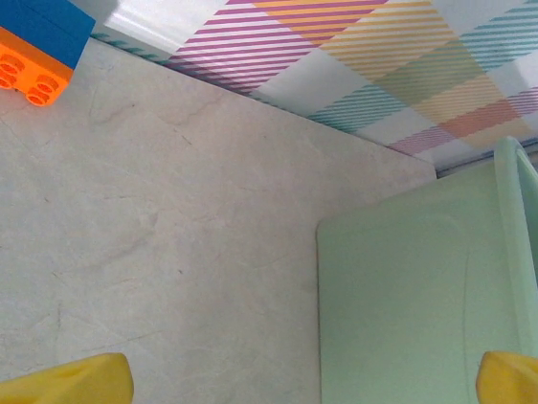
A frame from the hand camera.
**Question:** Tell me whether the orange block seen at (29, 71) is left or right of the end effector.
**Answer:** left

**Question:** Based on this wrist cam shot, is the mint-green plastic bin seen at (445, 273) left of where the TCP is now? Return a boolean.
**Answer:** false

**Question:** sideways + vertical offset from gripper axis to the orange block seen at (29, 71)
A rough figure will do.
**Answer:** left 0.14 metres, up 0.06 metres

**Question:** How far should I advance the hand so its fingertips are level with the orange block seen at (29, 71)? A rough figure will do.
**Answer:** 0.14 metres

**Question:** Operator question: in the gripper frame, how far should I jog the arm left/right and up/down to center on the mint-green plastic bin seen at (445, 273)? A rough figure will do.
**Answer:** right 0.11 metres, down 0.08 metres

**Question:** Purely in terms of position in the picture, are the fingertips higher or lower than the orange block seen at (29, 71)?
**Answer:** lower

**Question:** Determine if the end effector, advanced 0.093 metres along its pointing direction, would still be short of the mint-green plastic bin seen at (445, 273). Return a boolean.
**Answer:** true

